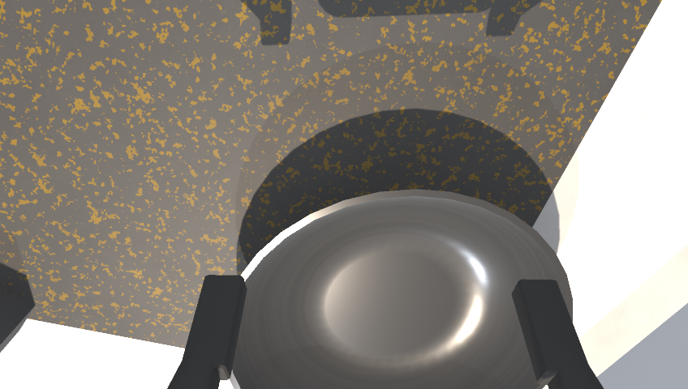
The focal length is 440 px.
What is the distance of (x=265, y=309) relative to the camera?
210mm

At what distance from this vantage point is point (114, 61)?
0.565 feet

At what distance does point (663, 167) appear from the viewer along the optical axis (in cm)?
20.8

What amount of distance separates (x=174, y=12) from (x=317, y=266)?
0.411 feet

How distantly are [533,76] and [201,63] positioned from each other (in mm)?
137

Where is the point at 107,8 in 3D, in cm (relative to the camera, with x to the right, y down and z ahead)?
(-8.9, -7.0, 16.4)

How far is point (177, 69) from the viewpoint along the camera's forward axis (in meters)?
0.175

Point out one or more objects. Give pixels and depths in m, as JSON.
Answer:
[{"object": "bowl", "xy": [393, 297], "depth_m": 0.225}]

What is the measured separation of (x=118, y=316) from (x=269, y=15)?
0.551ft

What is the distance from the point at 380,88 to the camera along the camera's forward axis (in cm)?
18.3

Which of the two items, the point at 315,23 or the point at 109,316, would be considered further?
the point at 109,316

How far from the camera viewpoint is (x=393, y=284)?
8.72 inches

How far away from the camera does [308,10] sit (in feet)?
0.552

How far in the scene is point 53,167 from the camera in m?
0.189

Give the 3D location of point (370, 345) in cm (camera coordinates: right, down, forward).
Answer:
(1.4, 8.2, 23.8)

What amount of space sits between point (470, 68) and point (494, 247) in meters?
0.082

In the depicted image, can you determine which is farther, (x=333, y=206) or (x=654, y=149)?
(x=654, y=149)

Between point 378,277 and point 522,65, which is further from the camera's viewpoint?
point 378,277
